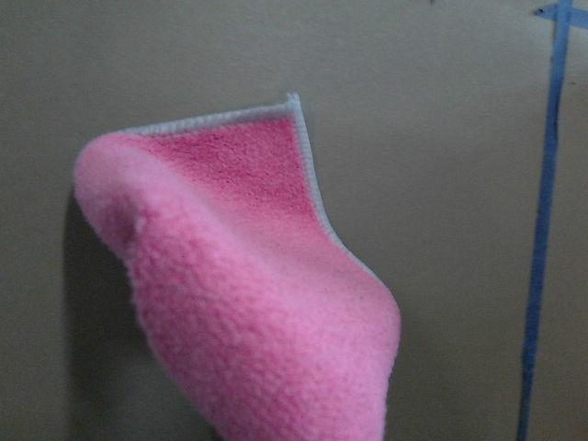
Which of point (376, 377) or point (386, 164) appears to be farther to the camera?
point (386, 164)

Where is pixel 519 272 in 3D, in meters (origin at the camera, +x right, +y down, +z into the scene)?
(0.124, 0.030, 0.235)

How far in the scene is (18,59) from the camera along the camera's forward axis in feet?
0.524

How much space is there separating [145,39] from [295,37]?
0.065 m

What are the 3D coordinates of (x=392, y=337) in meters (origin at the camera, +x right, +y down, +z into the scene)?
(0.039, 0.047, 0.169)

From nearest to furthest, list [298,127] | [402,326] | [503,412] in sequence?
1. [298,127]
2. [402,326]
3. [503,412]

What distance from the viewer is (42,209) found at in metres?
0.164

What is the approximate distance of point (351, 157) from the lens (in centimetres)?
20.2

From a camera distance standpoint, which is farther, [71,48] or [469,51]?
[469,51]

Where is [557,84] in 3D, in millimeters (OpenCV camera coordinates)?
(147, -76, 238)

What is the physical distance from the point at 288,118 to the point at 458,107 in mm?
93

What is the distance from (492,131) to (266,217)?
0.447 feet

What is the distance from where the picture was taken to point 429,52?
0.700 feet

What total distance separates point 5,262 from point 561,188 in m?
0.276

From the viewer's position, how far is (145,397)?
176mm

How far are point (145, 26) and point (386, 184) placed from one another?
0.127 meters

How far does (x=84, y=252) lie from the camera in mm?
169

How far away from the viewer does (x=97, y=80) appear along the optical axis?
16.8 cm

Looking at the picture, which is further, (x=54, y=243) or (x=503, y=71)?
(x=503, y=71)

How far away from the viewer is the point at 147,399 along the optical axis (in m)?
0.177

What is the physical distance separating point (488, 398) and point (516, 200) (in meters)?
0.109

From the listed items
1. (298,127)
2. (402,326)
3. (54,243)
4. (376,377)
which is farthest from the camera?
(402,326)

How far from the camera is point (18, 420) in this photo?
0.163 meters
